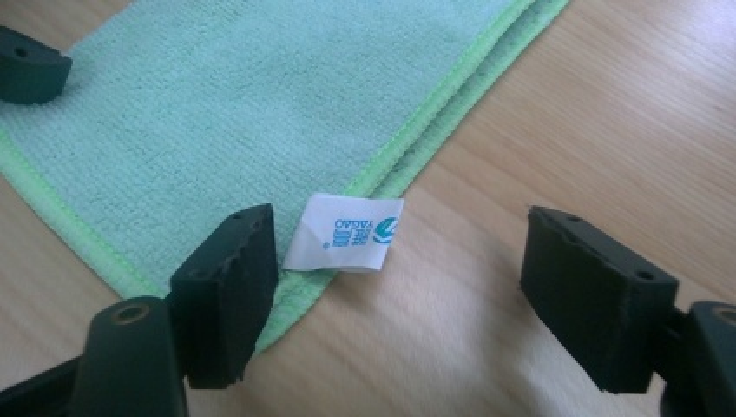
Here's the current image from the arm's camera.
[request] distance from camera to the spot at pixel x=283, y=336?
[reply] 101 millimeters
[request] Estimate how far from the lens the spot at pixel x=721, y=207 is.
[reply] 120 millimeters
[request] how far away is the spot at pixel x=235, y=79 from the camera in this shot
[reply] 122 millimeters
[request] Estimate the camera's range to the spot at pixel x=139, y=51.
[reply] 130 millimeters
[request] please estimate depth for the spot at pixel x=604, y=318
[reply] 66 millimeters
